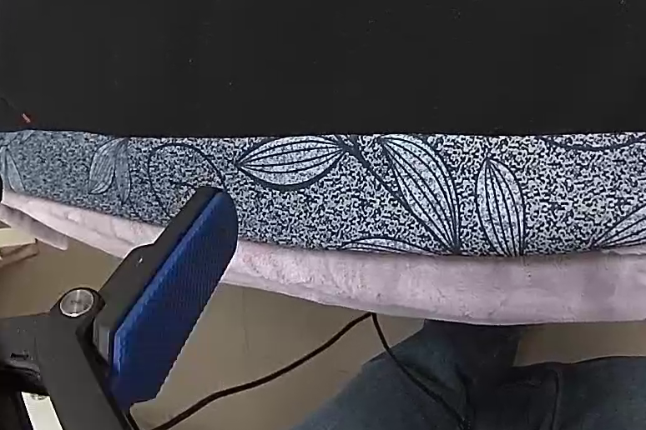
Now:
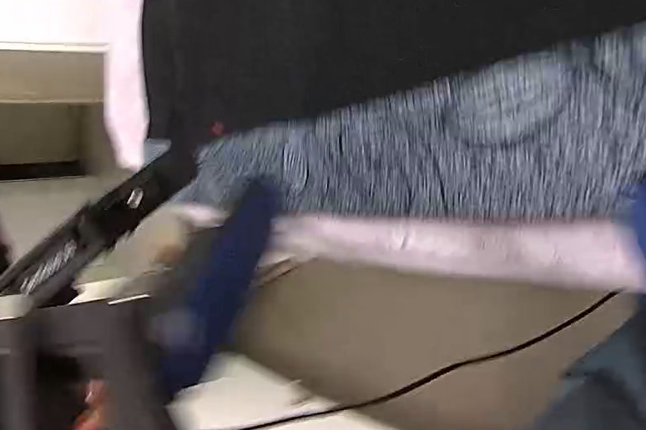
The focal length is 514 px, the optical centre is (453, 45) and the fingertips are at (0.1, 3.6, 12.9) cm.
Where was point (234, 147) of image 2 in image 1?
[42, 141]
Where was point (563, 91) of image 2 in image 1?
[332, 157]
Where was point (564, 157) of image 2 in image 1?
[326, 204]
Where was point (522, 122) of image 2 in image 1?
[298, 173]
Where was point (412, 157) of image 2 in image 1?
[209, 182]
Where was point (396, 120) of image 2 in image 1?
[200, 151]
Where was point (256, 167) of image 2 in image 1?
[64, 164]
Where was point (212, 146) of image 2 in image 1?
[18, 135]
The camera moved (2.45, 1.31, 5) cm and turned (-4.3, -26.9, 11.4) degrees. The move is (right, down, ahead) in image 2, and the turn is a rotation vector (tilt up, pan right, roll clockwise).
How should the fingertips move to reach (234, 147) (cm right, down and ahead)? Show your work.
Match in image 1: (42, 141)
Lens distortion: too large to triangulate
Estimated depth ≈ 27.1 cm
Right of the camera ≈ -12.5 cm
Down from the camera ≈ 5.8 cm
From the fingertips = (right, down, depth) - fingertips = (-12.5, 5.8, 27.1) - (0.1, 3.6, 12.9) = (-12.6, 2.2, 14.2) cm
Between the fingers? no
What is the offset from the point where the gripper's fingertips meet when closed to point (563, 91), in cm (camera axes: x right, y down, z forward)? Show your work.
Match in image 1: (332, 157)
Lens distortion: too large to triangulate
Estimated depth ≈ 14.3 cm
Right of the camera = (x - centre x) × depth / focal length = (563 - 453) × 14.3 / 514 = 3.1 cm
Down from the camera = (y - centre y) × depth / focal length = (91 - 45) × 14.3 / 514 = 1.3 cm
From the fingertips = (right, down, depth) - fingertips = (3.1, 1.3, 14.3) - (0.1, 3.6, 12.9) = (3.0, -2.3, 1.4) cm
Between the fingers? no
